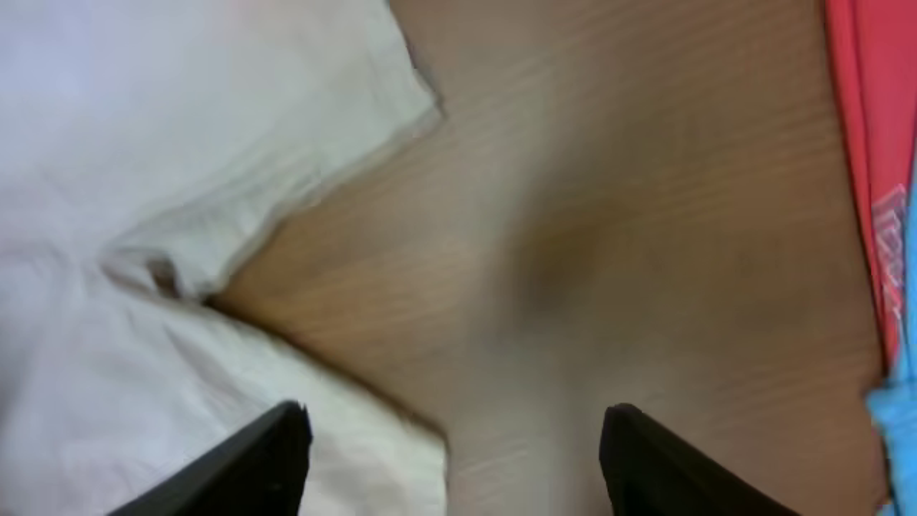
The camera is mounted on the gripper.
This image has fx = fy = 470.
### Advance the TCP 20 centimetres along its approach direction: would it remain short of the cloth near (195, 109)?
yes

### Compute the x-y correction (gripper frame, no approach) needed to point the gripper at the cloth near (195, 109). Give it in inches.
7.7 left; 1.1 up

